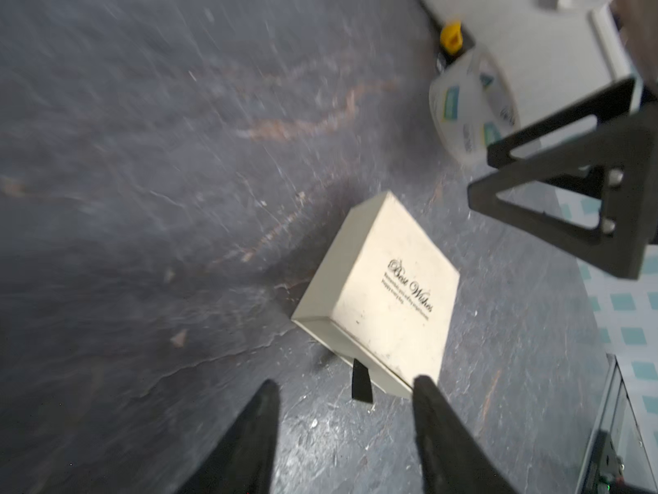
How far is it from the fingertips to the tape roll? If it isn't there, say "null".

26.9 centimetres

